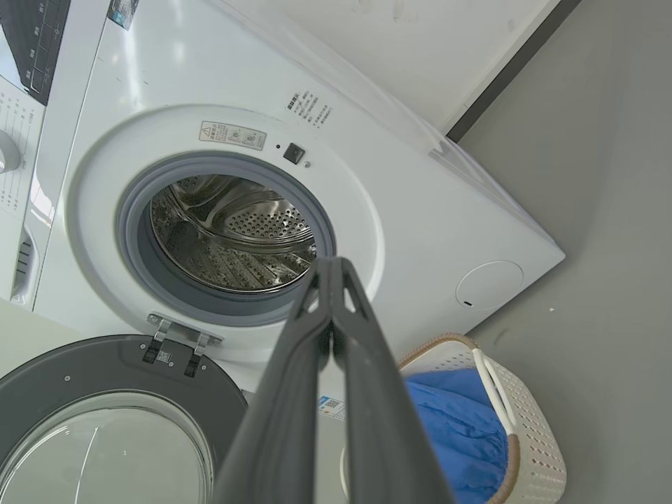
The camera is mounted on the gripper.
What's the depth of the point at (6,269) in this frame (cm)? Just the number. 53.8
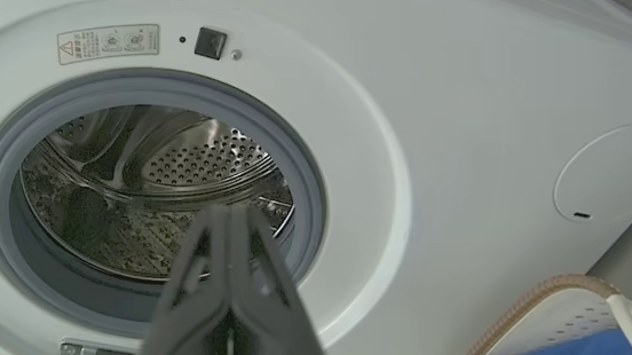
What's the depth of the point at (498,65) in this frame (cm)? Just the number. 47.9
